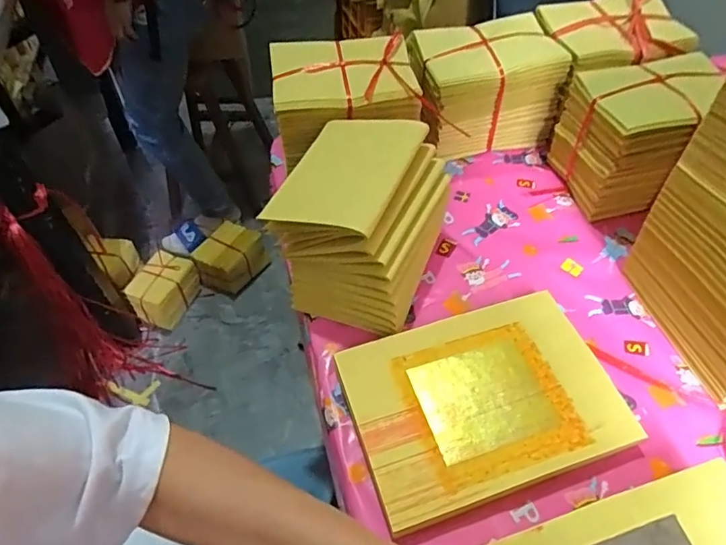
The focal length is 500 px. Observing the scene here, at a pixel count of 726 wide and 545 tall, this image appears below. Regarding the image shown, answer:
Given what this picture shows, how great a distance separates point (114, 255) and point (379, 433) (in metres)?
1.194

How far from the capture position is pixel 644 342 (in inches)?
19.89

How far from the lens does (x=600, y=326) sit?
0.518 metres

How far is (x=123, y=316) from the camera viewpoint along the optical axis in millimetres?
1263

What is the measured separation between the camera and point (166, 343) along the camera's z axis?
53.67 inches

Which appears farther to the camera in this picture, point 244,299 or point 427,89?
point 244,299

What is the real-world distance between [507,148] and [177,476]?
563mm

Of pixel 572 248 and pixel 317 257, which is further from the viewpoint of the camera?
pixel 572 248

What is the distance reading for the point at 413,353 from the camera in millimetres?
473

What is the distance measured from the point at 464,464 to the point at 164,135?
4.289ft

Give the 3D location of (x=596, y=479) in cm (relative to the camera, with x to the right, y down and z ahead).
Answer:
(19.8, 17.5, 42.7)

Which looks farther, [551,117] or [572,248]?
[551,117]

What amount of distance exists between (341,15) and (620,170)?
149.1 cm

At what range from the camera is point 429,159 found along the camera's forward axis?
20.50 inches

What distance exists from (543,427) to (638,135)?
31.1 cm

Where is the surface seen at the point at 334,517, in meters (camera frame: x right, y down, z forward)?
(-0.017, 0.149, 0.308)

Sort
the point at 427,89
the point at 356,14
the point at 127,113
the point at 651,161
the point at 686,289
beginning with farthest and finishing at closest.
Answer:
1. the point at 356,14
2. the point at 127,113
3. the point at 427,89
4. the point at 651,161
5. the point at 686,289

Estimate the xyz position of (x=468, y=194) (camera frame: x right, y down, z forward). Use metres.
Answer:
(0.133, -0.098, 0.633)

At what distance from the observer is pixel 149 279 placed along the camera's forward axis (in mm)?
1352

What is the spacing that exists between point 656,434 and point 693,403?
0.167ft

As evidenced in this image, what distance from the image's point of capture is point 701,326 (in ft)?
1.535

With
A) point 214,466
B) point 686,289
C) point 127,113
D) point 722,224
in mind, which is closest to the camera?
point 214,466

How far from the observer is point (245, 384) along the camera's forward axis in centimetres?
129.9
